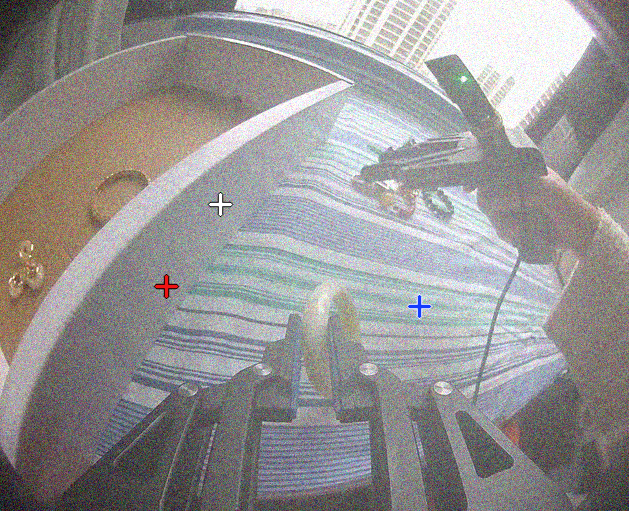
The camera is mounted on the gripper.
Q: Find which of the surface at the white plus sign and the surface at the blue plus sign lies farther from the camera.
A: The surface at the blue plus sign.
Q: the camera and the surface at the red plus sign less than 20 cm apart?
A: Yes.
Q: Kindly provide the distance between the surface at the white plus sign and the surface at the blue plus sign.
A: 20.5 cm.
